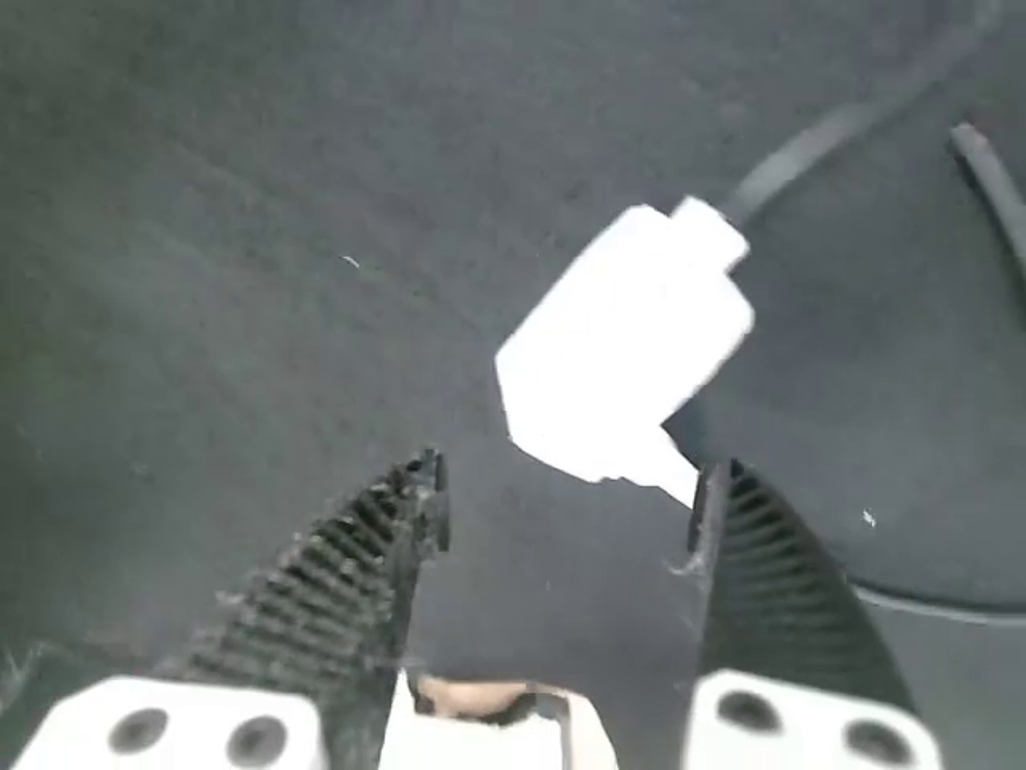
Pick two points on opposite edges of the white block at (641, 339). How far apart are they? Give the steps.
Real span ~ 4.4 cm
Edges: (537, 303), (721, 367)
Span in pixels = sqrt((721 - 537)**2 + (367 - 303)**2) = 195 px
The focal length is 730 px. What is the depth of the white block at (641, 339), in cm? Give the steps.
Distance = focal length * real span / span in pixels = 730 * 4.4 / 195 = 16.5 cm
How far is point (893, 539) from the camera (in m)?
0.19
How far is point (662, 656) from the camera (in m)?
0.22
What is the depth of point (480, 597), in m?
0.21
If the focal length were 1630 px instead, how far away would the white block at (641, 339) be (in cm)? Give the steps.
Distance = focal length * real span / span in pixels = 1630 * 4.4 / 195 = 36.8 cm
